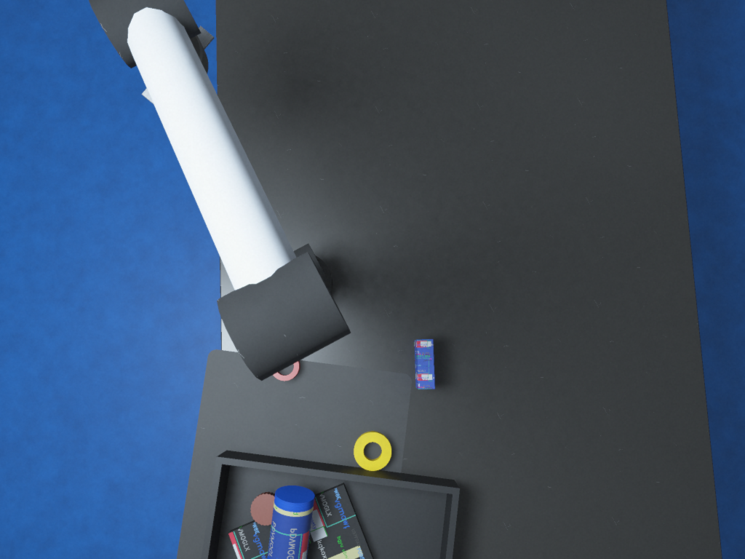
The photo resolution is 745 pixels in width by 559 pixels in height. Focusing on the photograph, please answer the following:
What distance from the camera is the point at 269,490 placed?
1.139 m

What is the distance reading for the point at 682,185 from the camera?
1.203m

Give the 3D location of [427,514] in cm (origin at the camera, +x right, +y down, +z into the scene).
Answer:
(9.5, 40.5, 113.3)

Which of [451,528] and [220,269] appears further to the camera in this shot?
[220,269]

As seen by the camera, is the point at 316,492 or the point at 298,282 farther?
the point at 316,492

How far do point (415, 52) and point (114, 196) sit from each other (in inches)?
48.55

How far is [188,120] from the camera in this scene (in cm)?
63.7

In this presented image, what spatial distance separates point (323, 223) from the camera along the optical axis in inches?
47.10

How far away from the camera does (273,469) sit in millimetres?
1073

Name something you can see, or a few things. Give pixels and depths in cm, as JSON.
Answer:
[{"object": "cap", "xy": [263, 508], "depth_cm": 110.0}]

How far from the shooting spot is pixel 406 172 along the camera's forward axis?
1207 mm

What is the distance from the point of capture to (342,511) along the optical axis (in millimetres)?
1116

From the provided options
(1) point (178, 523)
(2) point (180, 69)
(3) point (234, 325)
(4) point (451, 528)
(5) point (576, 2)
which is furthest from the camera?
(1) point (178, 523)

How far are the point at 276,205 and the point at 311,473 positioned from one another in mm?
475

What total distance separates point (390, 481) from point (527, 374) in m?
0.307

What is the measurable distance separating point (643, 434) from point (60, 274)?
1718 mm

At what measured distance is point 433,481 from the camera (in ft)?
3.609

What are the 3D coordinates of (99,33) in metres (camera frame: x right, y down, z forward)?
(-0.885, -0.798, 2.132)
